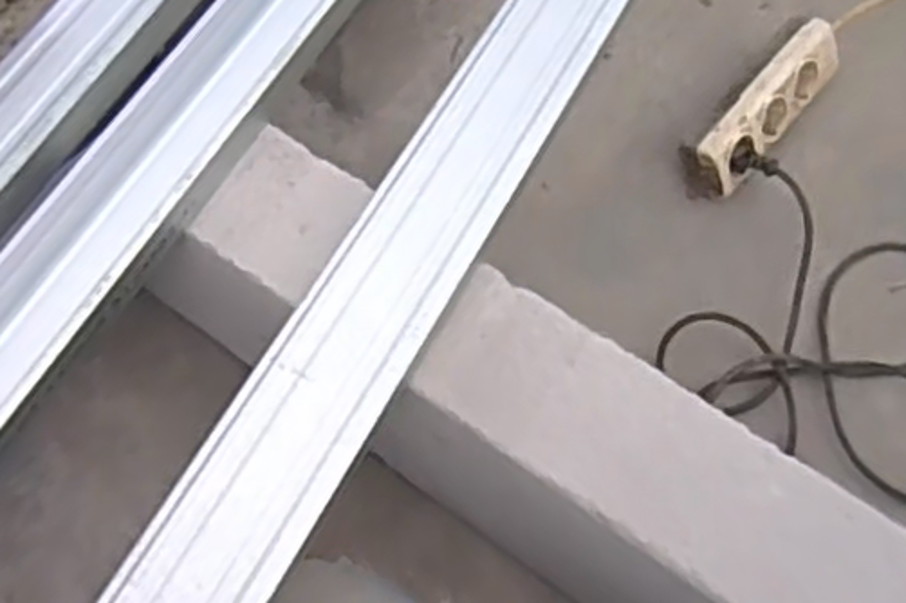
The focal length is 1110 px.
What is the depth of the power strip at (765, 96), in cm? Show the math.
Edge pixels: (834, 31), (702, 183)
Physical span ≈ 18.1 cm
Span in the image = √((834 − 702)² + (183 − 31)²) = 201 px
Depth = focal length × physical span ÷ span in the image = 1110 × 18.1 ÷ 201 = 100.0 cm
